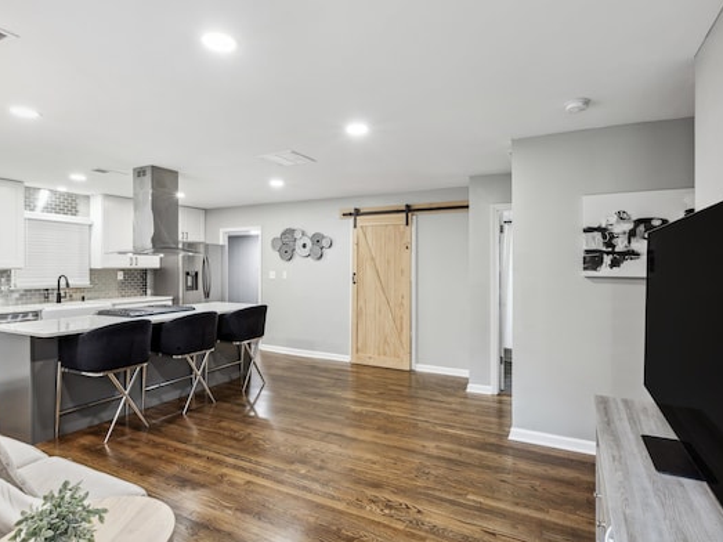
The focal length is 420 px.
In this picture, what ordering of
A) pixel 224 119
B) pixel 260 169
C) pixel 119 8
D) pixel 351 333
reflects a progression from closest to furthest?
pixel 119 8
pixel 224 119
pixel 260 169
pixel 351 333

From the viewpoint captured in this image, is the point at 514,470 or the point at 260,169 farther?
the point at 260,169

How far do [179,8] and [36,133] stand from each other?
2.39 meters

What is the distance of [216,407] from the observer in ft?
13.4

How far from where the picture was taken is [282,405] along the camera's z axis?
4.14m

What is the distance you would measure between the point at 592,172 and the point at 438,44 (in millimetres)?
1748

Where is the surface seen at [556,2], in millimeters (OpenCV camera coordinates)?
(781, -1075, 1664)

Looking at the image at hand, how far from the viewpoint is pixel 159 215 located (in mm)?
4367

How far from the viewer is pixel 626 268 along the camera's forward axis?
2.89 metres

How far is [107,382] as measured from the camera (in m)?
3.78

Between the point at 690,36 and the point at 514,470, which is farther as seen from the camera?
the point at 514,470

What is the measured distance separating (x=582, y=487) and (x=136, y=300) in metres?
5.85

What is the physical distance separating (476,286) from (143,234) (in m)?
3.65

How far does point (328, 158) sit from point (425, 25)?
7.50ft

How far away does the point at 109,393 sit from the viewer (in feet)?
12.4

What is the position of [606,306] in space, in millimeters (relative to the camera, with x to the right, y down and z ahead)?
(1767, 255, 2987)

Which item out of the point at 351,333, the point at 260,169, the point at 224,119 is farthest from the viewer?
the point at 351,333

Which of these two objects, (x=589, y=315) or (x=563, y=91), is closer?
(x=563, y=91)

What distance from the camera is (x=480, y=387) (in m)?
4.66

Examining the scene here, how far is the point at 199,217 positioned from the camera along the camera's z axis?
7.40 m

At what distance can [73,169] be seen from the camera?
4481 mm

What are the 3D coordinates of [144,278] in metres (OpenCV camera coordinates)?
(-3.57, 0.13, 6.86)

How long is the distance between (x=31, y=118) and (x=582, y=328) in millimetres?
4251
